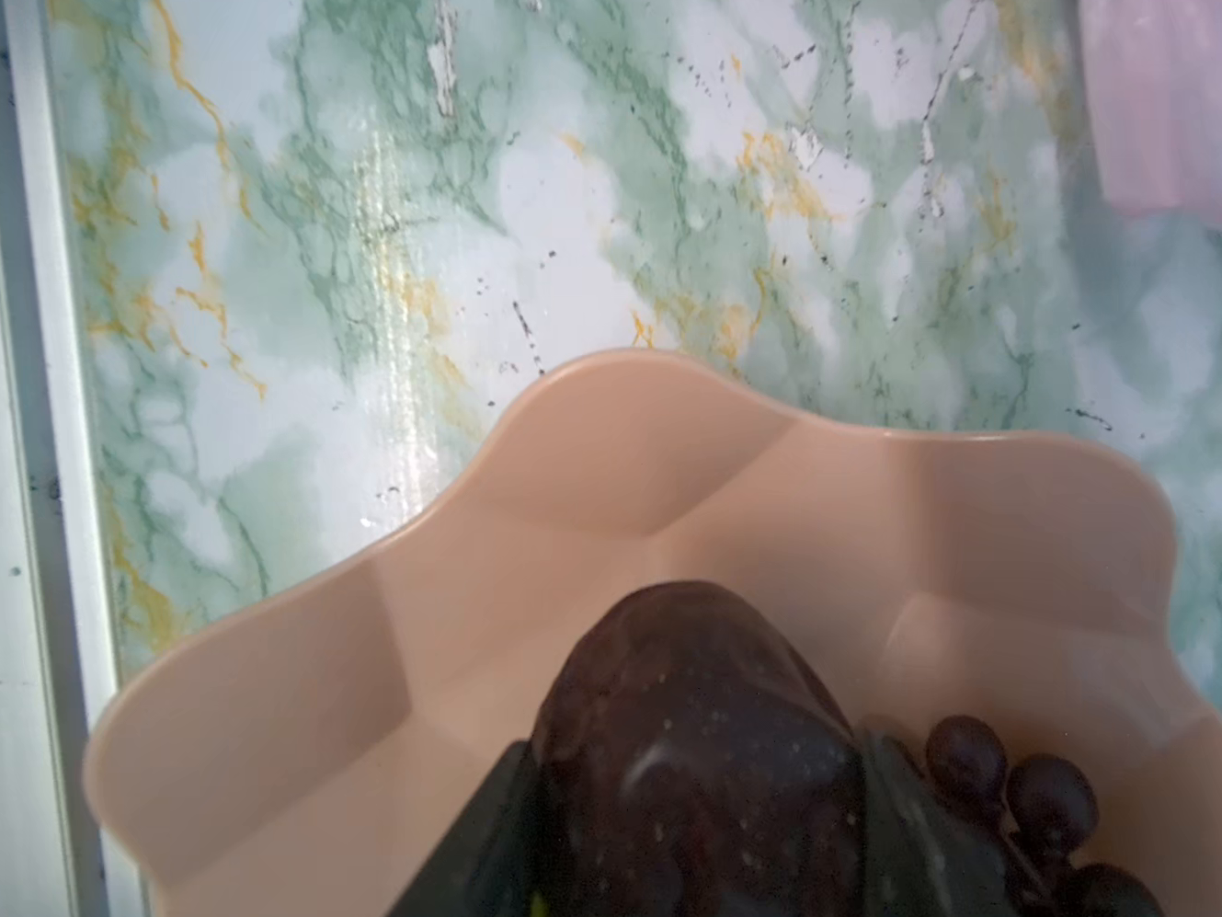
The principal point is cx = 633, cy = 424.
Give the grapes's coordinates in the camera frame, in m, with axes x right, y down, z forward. 0.080, 0.080, 0.138
